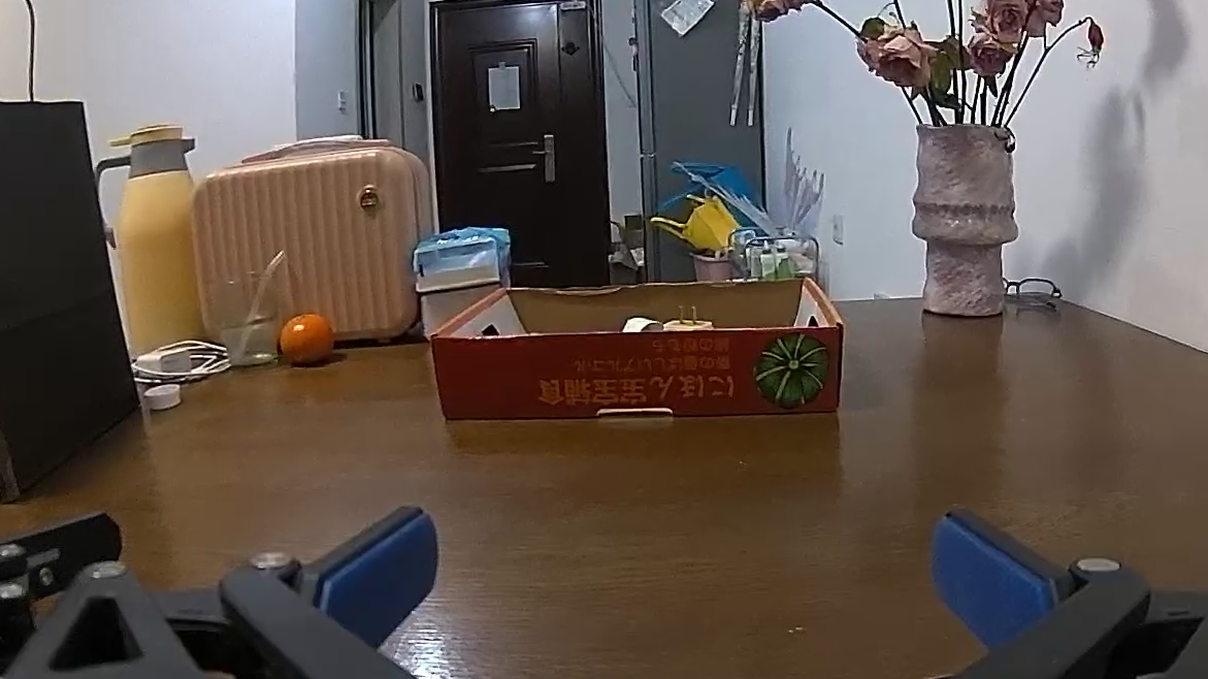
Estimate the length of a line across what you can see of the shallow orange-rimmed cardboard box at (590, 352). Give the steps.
Actual size: about 32.4 cm
Edge pixels: (433, 358), (842, 344)
Size in the image = sqrt((842 - 433)^2 + (358 - 344)^2) = 409 px
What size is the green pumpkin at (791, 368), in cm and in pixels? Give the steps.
Actual size: about 5.7 cm
Edge pixels: (791, 335), (791, 408)
Size in the image = 408 - 335 = 73 px
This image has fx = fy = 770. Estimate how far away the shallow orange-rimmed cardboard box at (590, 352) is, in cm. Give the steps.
Distance = focal length * actual size / size in the image = 770 * 32.4 / 409 = 61.0 cm
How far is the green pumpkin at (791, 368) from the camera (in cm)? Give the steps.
Distance = focal length * actual size / size in the image = 770 * 5.7 / 73 = 60.1 cm
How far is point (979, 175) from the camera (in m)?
0.866
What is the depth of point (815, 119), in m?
2.495
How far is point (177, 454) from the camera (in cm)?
53.0
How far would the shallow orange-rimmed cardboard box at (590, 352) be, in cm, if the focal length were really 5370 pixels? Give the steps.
Distance = focal length * actual size / size in the image = 5370 * 32.4 / 409 = 425.4 cm
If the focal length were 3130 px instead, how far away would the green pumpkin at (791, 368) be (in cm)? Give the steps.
Distance = focal length * actual size / size in the image = 3130 * 5.7 / 73 = 244.4 cm
